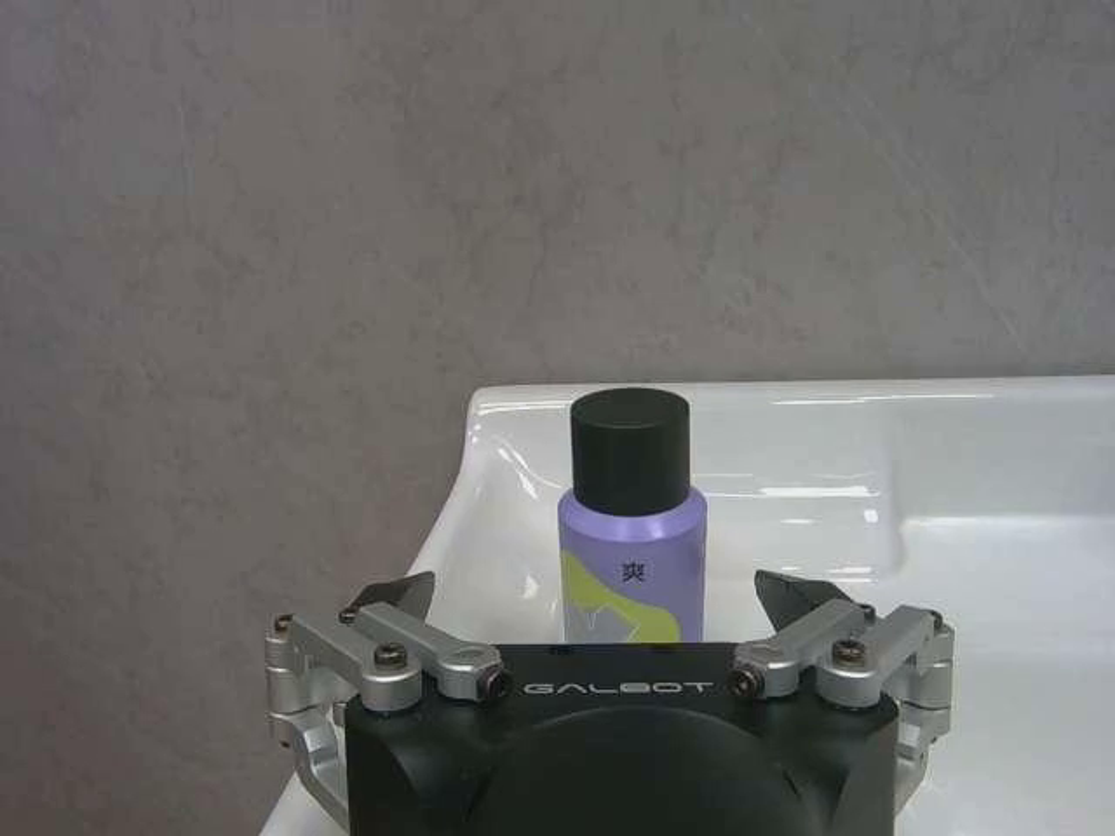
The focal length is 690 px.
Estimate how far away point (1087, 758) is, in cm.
25.2
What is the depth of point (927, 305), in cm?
34.9
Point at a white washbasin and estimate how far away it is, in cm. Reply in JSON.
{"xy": [959, 497], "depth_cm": 35.0}
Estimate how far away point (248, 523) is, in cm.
44.9
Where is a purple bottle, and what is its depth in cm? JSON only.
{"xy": [633, 514], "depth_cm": 18.8}
